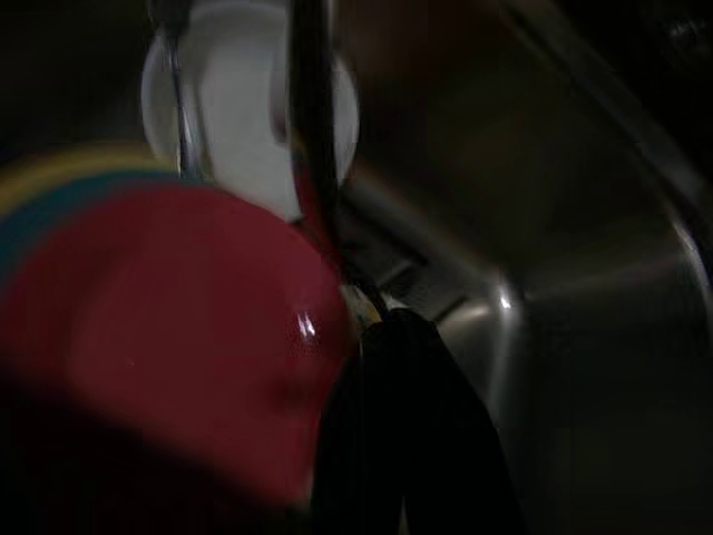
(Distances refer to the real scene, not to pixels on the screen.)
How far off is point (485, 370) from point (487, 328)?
0.041m

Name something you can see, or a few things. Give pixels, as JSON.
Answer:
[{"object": "thin dark utensil", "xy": [311, 124]}, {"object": "red plate", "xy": [166, 334]}]

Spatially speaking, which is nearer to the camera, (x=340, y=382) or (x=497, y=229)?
(x=340, y=382)

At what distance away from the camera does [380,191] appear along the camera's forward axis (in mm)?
416

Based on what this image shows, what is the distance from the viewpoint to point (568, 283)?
0.393 metres

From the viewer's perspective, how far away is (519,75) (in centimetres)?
30.3

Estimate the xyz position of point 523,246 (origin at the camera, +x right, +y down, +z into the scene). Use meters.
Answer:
(0.154, -0.012, 0.410)

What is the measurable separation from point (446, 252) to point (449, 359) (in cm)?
35.3

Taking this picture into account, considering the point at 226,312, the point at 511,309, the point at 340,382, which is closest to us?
the point at 340,382

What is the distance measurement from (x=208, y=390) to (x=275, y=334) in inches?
1.55

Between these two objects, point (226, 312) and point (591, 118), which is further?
point (591, 118)

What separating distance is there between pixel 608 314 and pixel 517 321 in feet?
0.274

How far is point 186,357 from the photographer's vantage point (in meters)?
0.196

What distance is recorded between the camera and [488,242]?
1.385 ft

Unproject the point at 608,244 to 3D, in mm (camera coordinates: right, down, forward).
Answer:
(206, -12, 364)

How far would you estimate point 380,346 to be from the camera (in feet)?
0.308

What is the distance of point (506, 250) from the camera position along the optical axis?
0.420 m

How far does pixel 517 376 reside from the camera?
0.408 metres
